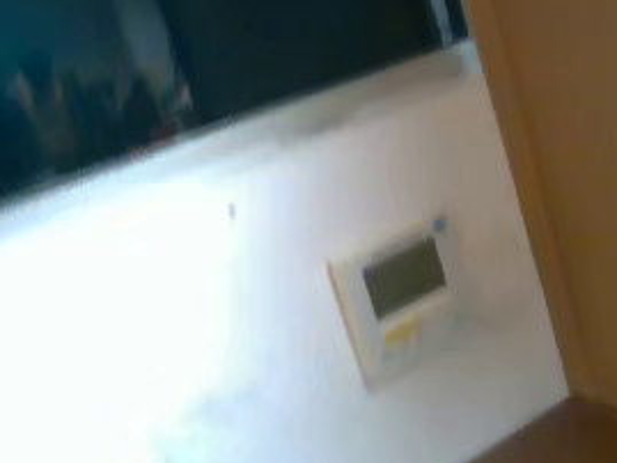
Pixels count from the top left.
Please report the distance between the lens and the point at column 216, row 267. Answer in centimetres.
61.7
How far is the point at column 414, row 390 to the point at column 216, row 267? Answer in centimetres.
23.3
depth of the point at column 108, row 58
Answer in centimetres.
63.0
